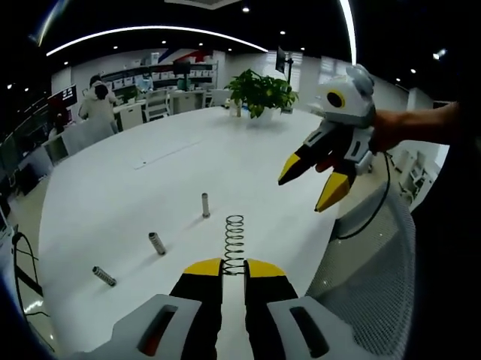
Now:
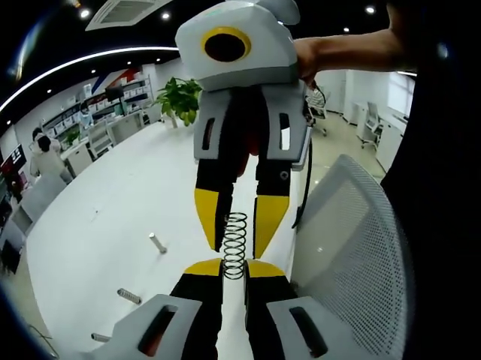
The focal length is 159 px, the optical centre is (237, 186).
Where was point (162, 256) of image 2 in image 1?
[204, 219]
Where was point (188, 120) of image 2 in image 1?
[254, 112]
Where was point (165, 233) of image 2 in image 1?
[214, 200]
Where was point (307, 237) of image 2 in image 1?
[337, 248]
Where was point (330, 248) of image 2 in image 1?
[355, 260]
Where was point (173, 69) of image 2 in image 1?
[243, 62]
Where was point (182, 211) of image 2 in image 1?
[234, 188]
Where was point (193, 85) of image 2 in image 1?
[267, 82]
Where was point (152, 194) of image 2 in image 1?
[207, 165]
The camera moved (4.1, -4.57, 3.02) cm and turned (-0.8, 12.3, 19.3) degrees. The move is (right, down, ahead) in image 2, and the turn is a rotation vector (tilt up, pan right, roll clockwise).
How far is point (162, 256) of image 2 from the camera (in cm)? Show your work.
Same point in image 1: (204, 219)
Lens distortion: too large to triangulate
Estimated depth: about 27.2 cm
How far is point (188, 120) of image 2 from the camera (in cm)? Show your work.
Same point in image 1: (254, 112)
Lens distortion: too large to triangulate
Estimated depth: about 72.9 cm
